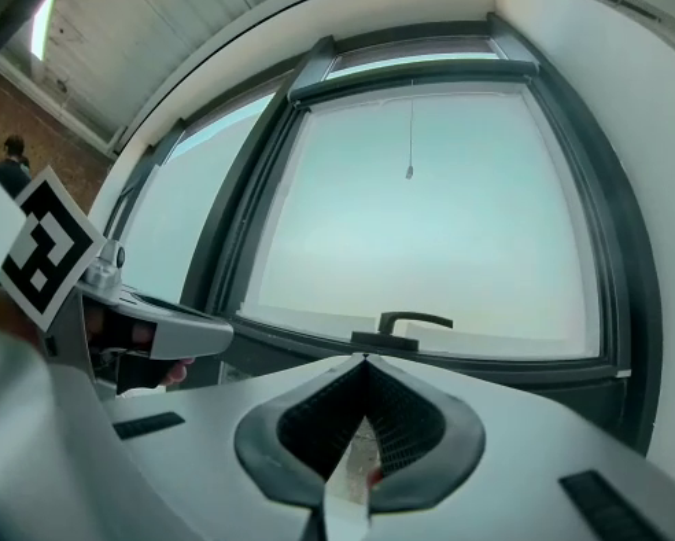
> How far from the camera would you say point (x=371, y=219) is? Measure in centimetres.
45 cm
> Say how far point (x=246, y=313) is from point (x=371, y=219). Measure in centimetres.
38 cm
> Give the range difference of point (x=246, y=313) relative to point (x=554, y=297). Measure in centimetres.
25 cm
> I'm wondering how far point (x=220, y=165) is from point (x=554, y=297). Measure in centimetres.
121 cm
